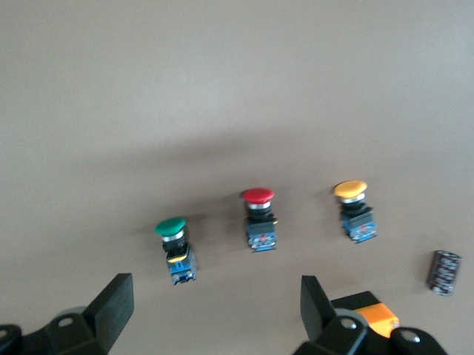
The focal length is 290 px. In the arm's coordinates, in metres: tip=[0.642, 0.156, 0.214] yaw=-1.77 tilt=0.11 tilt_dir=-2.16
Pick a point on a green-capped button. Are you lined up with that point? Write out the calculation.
Green-capped button: pixel (170, 227)
Going straight down, the gripper lands at: (211, 197)
Offset right in the image ≈ -0.053 m
Offset up in the image ≈ -0.032 m
Image right, in the arm's axes = (cos(yaw), sin(yaw)) = (cos(-1.77), sin(-1.77)) = (-0.198, -0.980)
Image up, in the arm's axes = (-sin(yaw), cos(yaw)) = (0.980, -0.198)
Move = offset right × image right + offset up × image up = -0.053 × (-0.198, -0.980) + (-0.032) × (0.980, -0.198) = (-0.021, 0.058) m
New position = tip + move = (0.642, 0.156) + (-0.021, 0.058) = (0.621, 0.214) m
Distance to move = √((-0.021)² + 0.058²) = 0.062 m
Lined up (within 0.02 m)? 0.062 ≥ 0.02, so no
